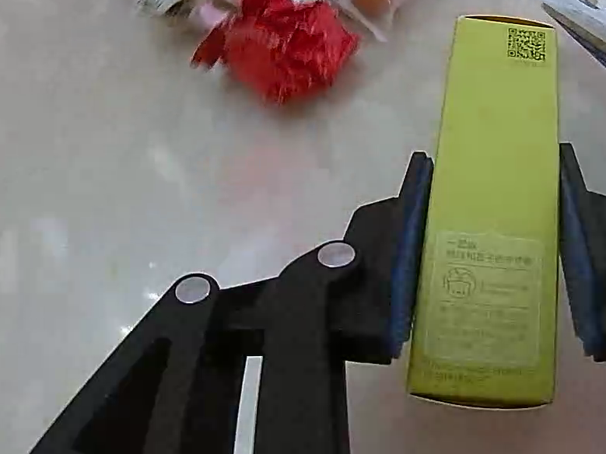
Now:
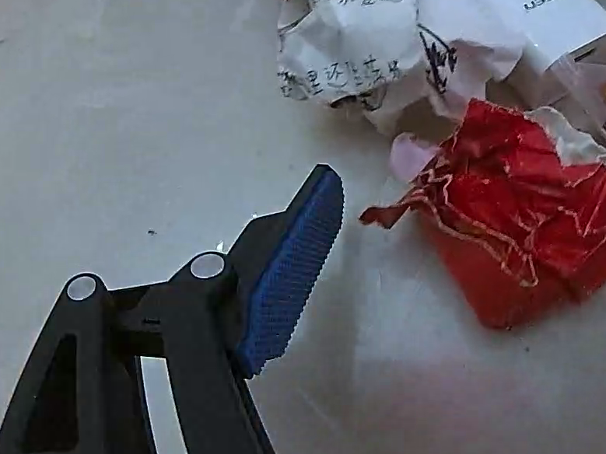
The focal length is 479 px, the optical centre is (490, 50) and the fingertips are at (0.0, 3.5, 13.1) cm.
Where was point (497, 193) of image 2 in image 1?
[261, 24]
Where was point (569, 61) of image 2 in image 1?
out of view
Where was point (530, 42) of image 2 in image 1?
out of view
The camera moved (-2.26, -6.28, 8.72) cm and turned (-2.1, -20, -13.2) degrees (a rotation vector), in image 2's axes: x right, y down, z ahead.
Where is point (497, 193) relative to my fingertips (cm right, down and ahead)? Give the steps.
Match in image 1: (261, 24)
Lens distortion: large, but it mostly cancels out here
With the camera's turn undone = (261, 24) rotated by (2.1, 20, 13.2) degrees = (454, -19)
Parallax in y = -19 - 193 = -212 px
Pixels from centre = -19 - 50 = -69 px
Depth = (focal length × move down - pixels from centre × move ahead) / parallax = (479 × (-6.28) - (-69) × 8.72) / (-212) = (-3008.12 - (-601.68)) / (-212) = -2406.44 / (-212) = 11.4 cm
Right of the camera = (x - centre x) × depth / focal length = (497 - 490) × 11.4 / 479 = 0.2 cm
Down from the camera = (y - centre y) × depth / focal length = (193 - 50) × 11.4 / 479 = 3.4 cm
Offset = (right, down, depth) - fingertips = (0.2, 3.4, 11.4) - (0.0, 3.5, 13.1) = (0.2, -0.1, -1.7) cm
Would the fingertips close on that exact spot? yes
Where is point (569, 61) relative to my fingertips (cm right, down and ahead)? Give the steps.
Match in image 1: out of view, so can't triangulate
Depth by eye ≈ 13.6 cm
Right of the camera = (x - centre x) × depth / focal length = (569 - 490) × 13.6 / 479 = 2.2 cm
Down from the camera = (y - centre y) × depth / focal length = (61 - 50) × 13.6 / 479 = 0.3 cm
Offset = (right, down, depth) - fingertips = (2.2, 0.3, 13.6) - (0.0, 3.5, 13.1) = (2.2, -3.2, 0.5) cm
Would the fingertips close on that exact spot? no
